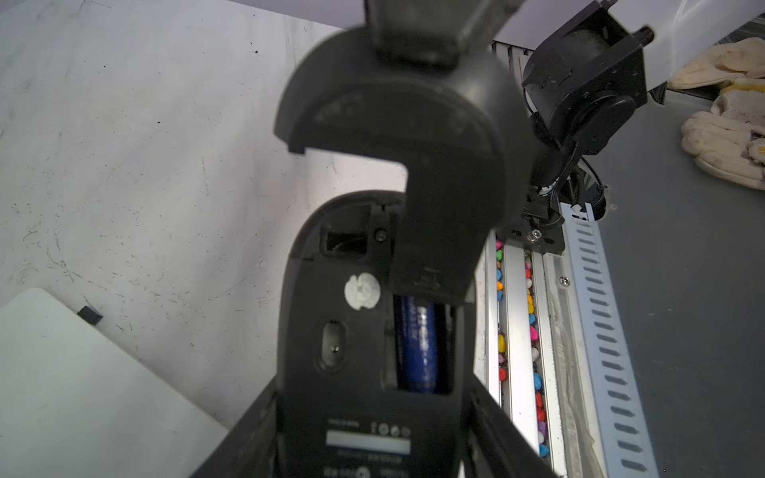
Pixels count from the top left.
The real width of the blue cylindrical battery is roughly 1 centimeter.
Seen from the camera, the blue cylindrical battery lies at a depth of 8 centimeters.
